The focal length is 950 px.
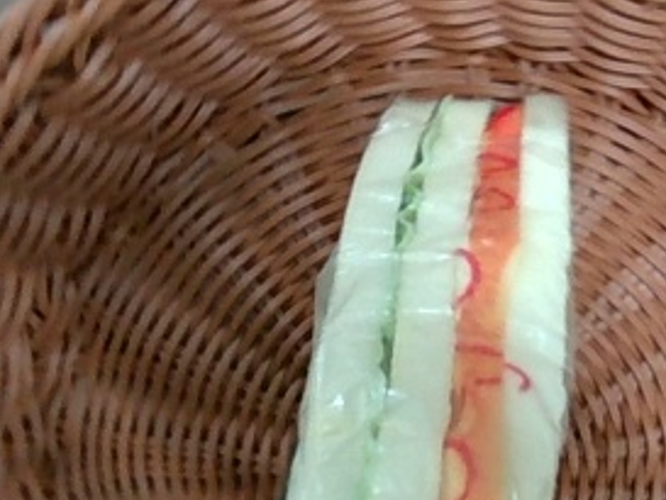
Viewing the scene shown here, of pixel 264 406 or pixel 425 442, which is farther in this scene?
pixel 264 406

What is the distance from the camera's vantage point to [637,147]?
0.241 m

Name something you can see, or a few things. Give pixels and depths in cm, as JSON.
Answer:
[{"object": "basket", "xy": [67, 274], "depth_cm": 26.0}, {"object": "sandwich", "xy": [433, 420], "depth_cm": 17.5}]

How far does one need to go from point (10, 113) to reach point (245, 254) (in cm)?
6.9

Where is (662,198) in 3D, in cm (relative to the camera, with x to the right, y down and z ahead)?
(8.8, -1.4, 24.3)

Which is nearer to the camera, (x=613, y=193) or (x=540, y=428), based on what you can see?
(x=540, y=428)

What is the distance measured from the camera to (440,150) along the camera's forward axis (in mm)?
221

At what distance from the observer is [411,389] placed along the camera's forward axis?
180 mm

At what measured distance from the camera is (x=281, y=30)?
0.230m

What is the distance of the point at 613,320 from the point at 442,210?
7.3cm

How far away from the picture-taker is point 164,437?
0.267 meters

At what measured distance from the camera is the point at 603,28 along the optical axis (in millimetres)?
221

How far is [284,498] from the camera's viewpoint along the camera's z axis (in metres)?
0.263

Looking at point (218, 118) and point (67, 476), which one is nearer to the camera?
point (218, 118)

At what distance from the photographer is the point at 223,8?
0.219m

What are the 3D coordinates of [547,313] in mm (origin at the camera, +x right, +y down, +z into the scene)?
(43, 13, 187)

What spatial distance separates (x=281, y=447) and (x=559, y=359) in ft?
0.343
